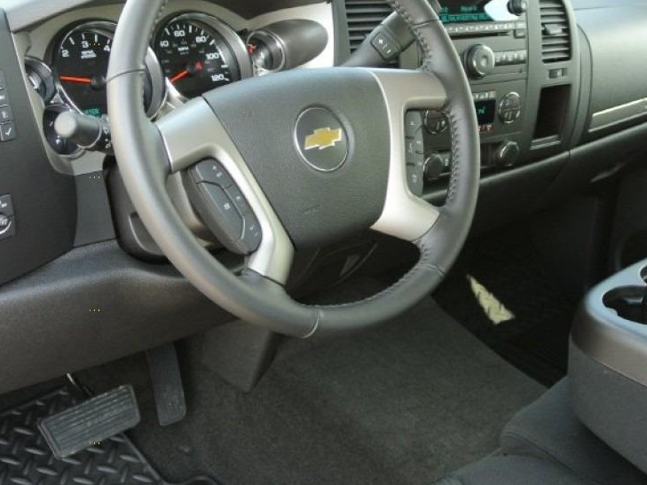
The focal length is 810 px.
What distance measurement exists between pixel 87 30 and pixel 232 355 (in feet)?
3.31

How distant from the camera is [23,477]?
71.6 inches

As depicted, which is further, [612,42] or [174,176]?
[612,42]

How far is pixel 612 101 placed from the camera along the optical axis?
2.14 metres

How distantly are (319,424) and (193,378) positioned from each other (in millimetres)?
335

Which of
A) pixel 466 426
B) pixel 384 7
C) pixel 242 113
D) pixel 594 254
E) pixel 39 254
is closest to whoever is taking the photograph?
pixel 242 113

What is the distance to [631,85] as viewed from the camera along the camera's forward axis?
216 cm

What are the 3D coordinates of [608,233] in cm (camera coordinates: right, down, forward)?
(96, -3, 269)

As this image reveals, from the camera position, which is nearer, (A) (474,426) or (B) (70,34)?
(B) (70,34)

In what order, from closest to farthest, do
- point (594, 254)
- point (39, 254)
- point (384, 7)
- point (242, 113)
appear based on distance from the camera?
point (242, 113), point (39, 254), point (384, 7), point (594, 254)

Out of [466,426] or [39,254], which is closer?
[39,254]

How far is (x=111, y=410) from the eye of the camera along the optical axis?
6.37 feet

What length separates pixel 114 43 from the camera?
974 mm

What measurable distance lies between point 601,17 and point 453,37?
2.11ft

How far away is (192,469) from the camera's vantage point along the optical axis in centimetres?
190

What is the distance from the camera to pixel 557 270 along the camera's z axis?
265 centimetres

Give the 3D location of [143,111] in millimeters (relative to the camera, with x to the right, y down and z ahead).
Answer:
(-219, -160, 994)

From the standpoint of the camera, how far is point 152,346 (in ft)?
5.23

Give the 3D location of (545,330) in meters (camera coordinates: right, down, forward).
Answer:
(0.67, 0.26, 2.42)

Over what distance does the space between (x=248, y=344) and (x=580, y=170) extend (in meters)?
1.03

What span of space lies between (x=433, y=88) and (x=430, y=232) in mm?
231

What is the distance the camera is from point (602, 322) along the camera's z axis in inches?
52.8

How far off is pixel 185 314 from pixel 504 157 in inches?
32.9
